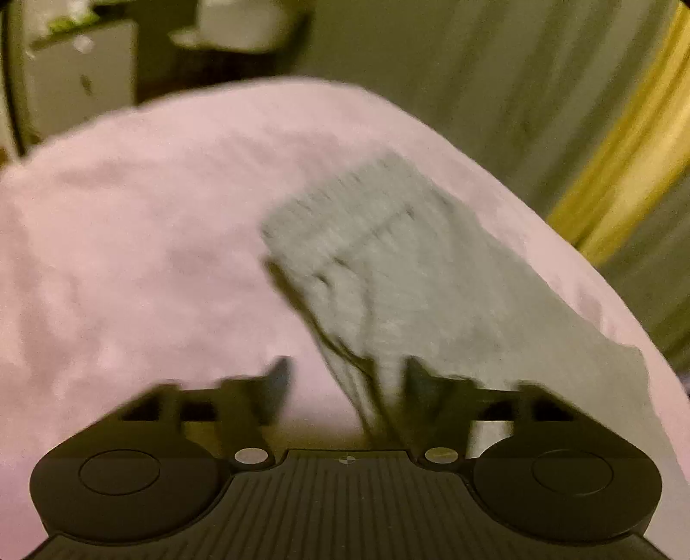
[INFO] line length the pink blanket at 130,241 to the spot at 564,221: 47.7 inches
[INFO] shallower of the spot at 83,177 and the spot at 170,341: the spot at 170,341
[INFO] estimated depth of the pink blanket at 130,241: 7.3 inches
